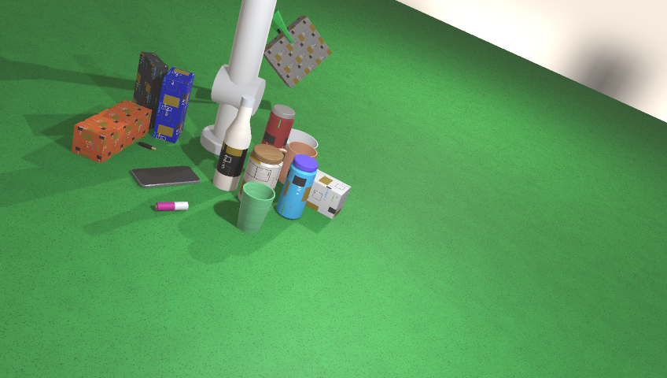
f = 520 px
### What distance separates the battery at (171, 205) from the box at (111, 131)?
23.8 cm

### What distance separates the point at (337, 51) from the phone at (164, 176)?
179.4 cm

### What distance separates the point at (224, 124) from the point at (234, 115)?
3.8 cm

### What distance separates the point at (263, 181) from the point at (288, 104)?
75.6 cm

